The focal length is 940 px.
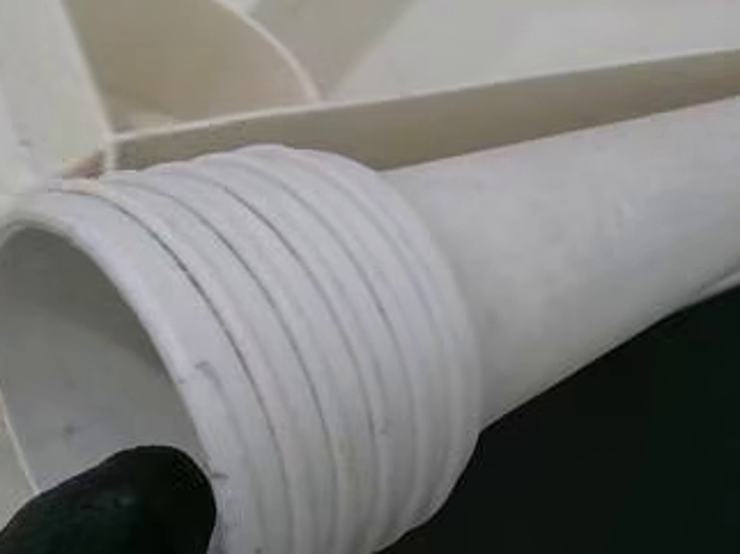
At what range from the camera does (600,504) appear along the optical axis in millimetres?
204

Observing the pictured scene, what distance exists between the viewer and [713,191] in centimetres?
16.6

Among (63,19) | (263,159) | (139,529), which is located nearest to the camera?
(139,529)

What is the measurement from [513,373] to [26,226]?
62 mm

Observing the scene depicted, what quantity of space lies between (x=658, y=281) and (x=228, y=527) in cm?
9.4

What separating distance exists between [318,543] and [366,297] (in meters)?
0.03

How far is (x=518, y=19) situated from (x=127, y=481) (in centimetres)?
16.9

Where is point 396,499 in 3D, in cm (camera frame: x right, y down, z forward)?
(0.3, 2.4, 9.9)

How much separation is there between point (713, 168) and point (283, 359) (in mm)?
109

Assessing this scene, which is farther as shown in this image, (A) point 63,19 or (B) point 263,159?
(A) point 63,19

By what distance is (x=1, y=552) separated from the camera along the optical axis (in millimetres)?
73

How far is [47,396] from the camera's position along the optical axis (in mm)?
116

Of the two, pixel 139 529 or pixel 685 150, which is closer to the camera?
pixel 139 529

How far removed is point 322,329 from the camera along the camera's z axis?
93mm

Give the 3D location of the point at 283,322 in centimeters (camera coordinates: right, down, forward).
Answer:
(-0.8, 0.5, 9.1)

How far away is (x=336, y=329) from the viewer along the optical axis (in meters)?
0.09

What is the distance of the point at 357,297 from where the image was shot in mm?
97

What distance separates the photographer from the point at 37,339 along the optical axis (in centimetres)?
11.3

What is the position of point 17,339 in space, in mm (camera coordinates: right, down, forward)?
(-41, 8, 112)

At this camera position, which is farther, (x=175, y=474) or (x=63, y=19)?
(x=63, y=19)

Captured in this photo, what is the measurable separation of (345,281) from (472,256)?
0.03m

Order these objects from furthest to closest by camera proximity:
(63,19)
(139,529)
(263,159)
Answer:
(63,19) → (263,159) → (139,529)

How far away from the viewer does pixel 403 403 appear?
0.318ft
